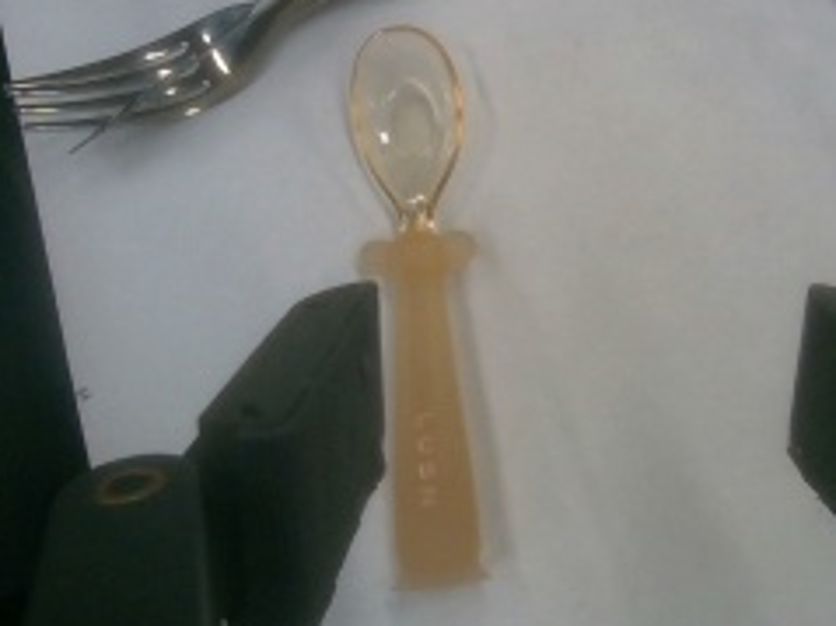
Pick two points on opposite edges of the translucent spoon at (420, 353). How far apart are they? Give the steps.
Real span ≈ 13.8 cm
Endpoints: (402, 28), (433, 584)
Apparent span = √((433 − 402)² + (584 − 28)²) = 557 px
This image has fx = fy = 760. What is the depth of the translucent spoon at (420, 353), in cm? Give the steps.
Distance = focal length × real span ÷ apparent span = 760 × 13.8 ÷ 557 = 18.8 cm
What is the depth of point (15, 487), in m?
0.183
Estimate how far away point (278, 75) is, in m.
0.197
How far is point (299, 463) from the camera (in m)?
0.070
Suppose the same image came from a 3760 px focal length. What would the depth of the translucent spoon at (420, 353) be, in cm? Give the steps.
Distance = focal length × real span ÷ apparent span = 3760 × 13.8 ÷ 557 = 93.2 cm
